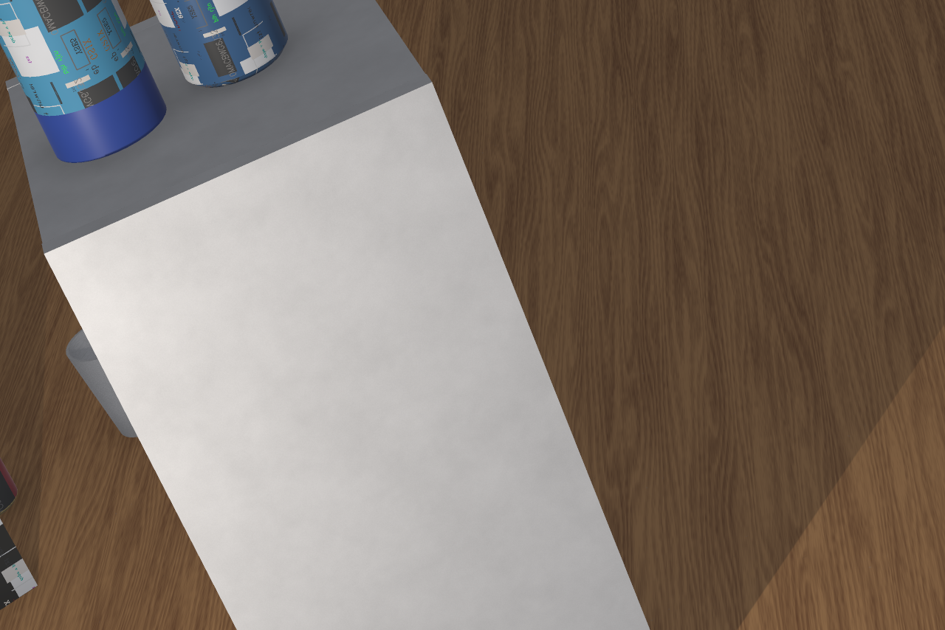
What's the depth to the spot at (4, 586)? Round it. Answer in a sentence.
The spot at (4, 586) is at a depth of 2.4 m.
Is the spot at (464, 142) nearer to the point the photo was taken from than the spot at (582, 449)? Yes or no?
no
distance camera the spot at (883, 420)
Round it. Answer in a sentence.
The spot at (883, 420) sits 2.1 m from the camera.
Next, the distance between the spot at (464, 142) and the spot at (215, 545). Round it. Answer in a sentence.
A string stretched from the spot at (464, 142) to the spot at (215, 545) would measure 1.2 m.
Is the gap between the camera and the spot at (7, 535) smaller than 4 m? Yes or no?
yes
